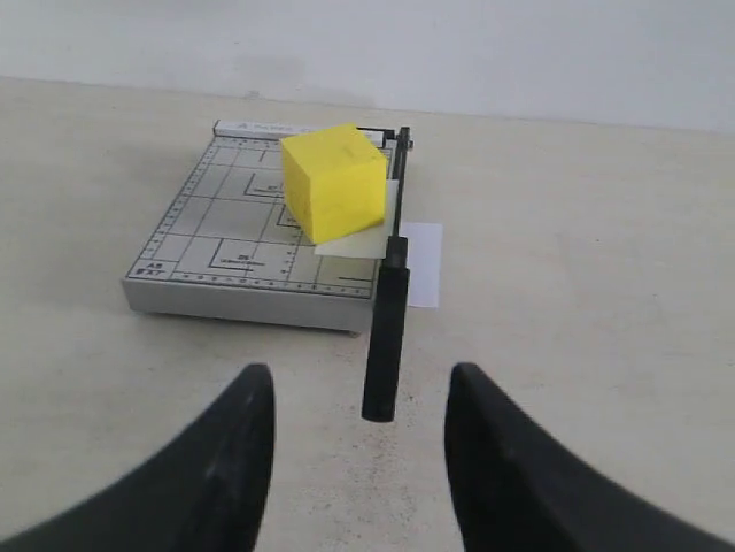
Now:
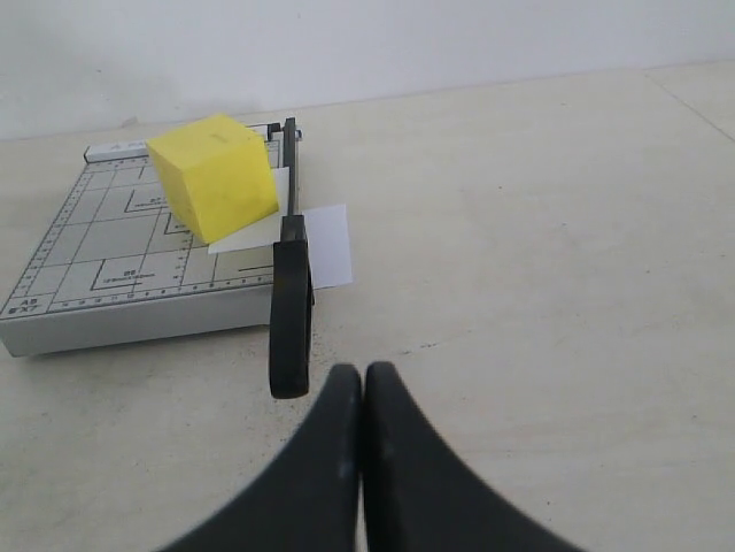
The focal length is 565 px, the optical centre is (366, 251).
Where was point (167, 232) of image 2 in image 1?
[279, 224]
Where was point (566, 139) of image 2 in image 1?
[675, 204]
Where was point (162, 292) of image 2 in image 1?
[270, 284]
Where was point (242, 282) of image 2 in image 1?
[342, 291]
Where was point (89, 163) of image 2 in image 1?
[216, 136]
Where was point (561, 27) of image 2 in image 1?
[694, 83]
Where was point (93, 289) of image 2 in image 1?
[211, 266]
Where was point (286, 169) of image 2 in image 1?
[395, 183]
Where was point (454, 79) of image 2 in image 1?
[571, 114]
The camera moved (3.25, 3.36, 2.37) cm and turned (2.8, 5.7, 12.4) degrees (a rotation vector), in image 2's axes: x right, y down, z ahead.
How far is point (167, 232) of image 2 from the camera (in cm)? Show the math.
Match in image 1: (279, 224)
Lens distortion: small
Without the rotation = (279, 224) rotated by (-2.8, -5.7, -12.4) degrees = (220, 277)
Shift in x = 220 - 167 = 53 px
Pixels from centre = 220 - 366 = -146 px
Depth = (focal length * move right - pixels from centre * move ahead) / shift = (565 * 3.25 - (-146) * 2.37) / 53 = (1836.25 - (-346.02)) / 53 = 2182.27 / 53 = 41.2 cm
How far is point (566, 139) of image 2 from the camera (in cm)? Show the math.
Match in image 1: (675, 204)
Lens distortion: small
Without the rotation = (675, 204) rotated by (-2.8, -5.7, -12.4) degrees = (591, 177)
Shift in y = 177 - 139 = 38 px
Pixels from centre = 177 - 251 = -74 px
Depth = (focal length * move down - pixels from centre * move ahead) / shift = (565 * 3.36 - (-74) * 2.37) / 38 = (1898.4 - (-175.38)) / 38 = 2073.78 / 38 = 54.6 cm
